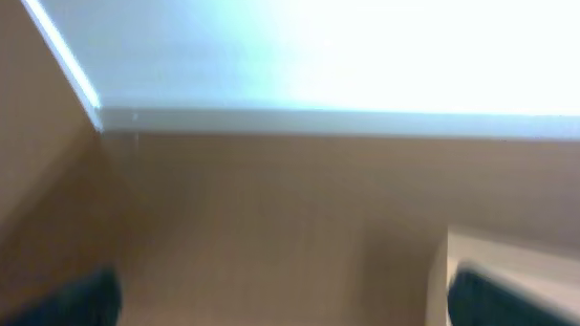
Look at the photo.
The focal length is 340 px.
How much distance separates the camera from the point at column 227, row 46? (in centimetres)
Close to 60.8 cm.
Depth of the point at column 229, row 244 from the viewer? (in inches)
It's 20.6 in away.
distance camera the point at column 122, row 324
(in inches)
It's roughly 17.3 in from the lens.
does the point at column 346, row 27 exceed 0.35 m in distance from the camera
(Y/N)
Y.
